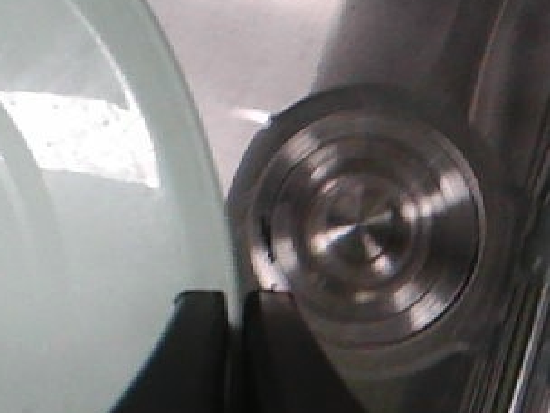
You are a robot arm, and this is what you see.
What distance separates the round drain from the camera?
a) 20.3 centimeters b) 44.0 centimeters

b

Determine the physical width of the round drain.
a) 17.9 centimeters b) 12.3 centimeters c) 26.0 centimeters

b

